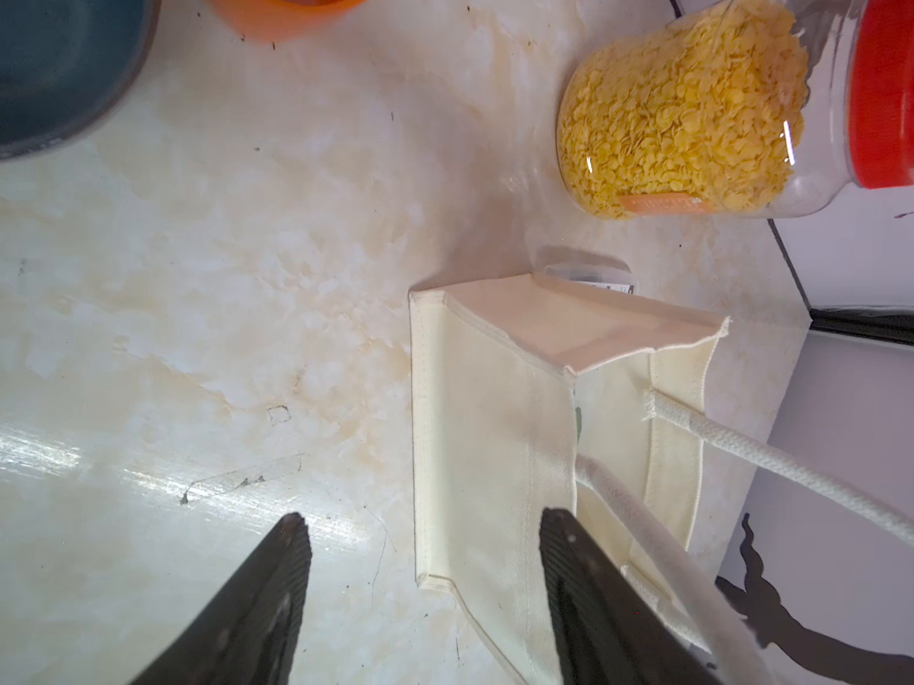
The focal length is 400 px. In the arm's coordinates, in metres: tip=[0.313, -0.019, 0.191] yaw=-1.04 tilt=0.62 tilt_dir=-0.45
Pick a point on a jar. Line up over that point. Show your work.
Jar: pixel (806, 89)
Where the gripper would land: (271, 367)
Error right in the image ~ 0.254 m
Error up in the image ~ 0.146 m
Image right, in the arm's axes = (cos(yaw), sin(yaw)) = (cos(-1.04), sin(-1.04)) = (0.506, -0.862)
Image up, in the arm's axes = (-sin(yaw), cos(yaw)) = (0.862, 0.506)
Move = error right * image right + error up * image up = 0.254 * (0.506, -0.862) + 0.146 * (0.862, 0.506) = (0.254, -0.145) m
New position = tip + move = (0.313, -0.019) + (0.254, -0.145) = (0.567, -0.164) m
Length of the move = sqrt(0.254**2 + (-0.145)**2) = 0.292 m
Already lined up (within 0.02 m)? 0.292 >= 0.02, so no
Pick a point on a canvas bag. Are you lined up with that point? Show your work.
Canvas bag: pixel (549, 364)
Where the gripper would land: (271, 367)
Error right in the image ~ 0.096 m
Error up in the image ~ 0.017 m
Image right, in the arm's axes = (cos(yaw), sin(yaw)) = (cos(-1.04), sin(-1.04)) = (0.506, -0.862)
Image up, in the arm's axes = (-sin(yaw), cos(yaw)) = (0.862, 0.506)
Move = error right * image right + error up * image up = 0.096 * (0.506, -0.862) + 0.017 * (0.862, 0.506) = (0.063, -0.074) m
New position = tip + move = (0.313, -0.019) + (0.063, -0.074) = (0.376, -0.093) m
Length of the move = sqrt(0.063**2 + (-0.074)**2) = 0.097 m
Lined up (within 0.02 m)? 0.097 >= 0.02, so no
